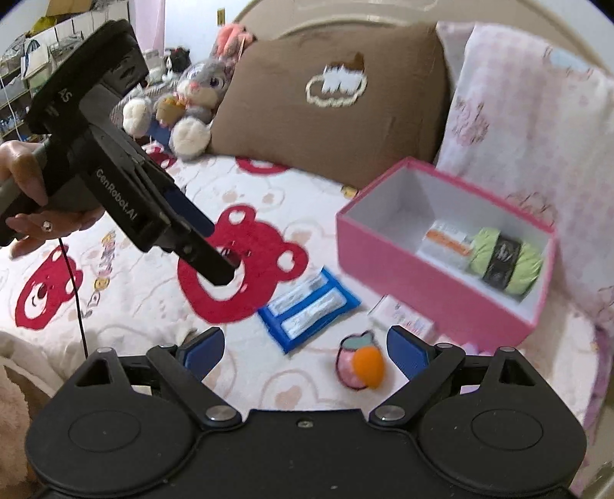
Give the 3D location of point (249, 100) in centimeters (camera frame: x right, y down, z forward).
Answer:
(-12.9, -40.2, 59.9)

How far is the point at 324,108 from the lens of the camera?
482 mm

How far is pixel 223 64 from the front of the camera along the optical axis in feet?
2.230

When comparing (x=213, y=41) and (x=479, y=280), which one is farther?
(x=213, y=41)

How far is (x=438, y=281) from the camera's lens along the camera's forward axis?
0.937 feet

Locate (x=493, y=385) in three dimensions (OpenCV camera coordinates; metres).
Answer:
(0.051, 0.031, 0.061)

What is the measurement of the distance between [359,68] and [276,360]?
1.571 ft

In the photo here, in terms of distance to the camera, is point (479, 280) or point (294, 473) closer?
point (294, 473)

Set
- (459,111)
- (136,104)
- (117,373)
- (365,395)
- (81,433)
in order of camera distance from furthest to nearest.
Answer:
(136,104)
(459,111)
(365,395)
(117,373)
(81,433)

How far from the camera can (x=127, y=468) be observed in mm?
37

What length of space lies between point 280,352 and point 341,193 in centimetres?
33.0

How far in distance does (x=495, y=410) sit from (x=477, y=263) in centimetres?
37.3

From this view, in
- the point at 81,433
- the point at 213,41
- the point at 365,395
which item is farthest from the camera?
the point at 213,41

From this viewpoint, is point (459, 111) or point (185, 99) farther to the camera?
point (185, 99)

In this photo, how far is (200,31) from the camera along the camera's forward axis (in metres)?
0.933

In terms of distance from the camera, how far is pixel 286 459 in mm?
46

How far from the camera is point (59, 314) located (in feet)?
1.275

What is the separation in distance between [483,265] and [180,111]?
793mm

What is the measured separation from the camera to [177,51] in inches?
42.47

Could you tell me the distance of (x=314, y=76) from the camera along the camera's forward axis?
1.574 ft

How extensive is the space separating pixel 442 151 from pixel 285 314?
353 millimetres

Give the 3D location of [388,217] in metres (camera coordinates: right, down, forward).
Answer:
(0.139, -0.086, 0.462)

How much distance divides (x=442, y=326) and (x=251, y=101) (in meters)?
0.613
